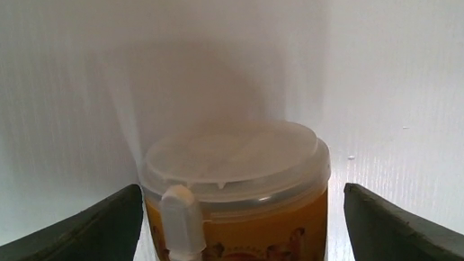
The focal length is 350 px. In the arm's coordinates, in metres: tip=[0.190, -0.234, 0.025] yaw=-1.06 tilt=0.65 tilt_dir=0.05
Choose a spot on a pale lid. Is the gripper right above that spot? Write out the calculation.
Pale lid: pixel (239, 162)
Spot straight below the gripper: (242, 193)
Error right in the picture ≈ -0.011 m
Error up in the picture ≈ 0.027 m
Picture right, in the arm's axes = (cos(yaw), sin(yaw)) = (cos(-1.06), sin(-1.06)) = (0.489, -0.872)
Picture up, in the arm's axes = (-sin(yaw), cos(yaw)) = (0.872, 0.489)
Move = error right × picture right + error up × picture up = -0.011 × (0.489, -0.872) + 0.027 × (0.872, 0.489) = (0.018, 0.023) m
New position = tip + move = (0.190, -0.234) + (0.018, 0.023) = (0.208, -0.211) m
Length of the move = √(0.018² + 0.023²) = 0.029 m
Lined up (within 0.02 m)? 0.029 ≥ 0.02, so no
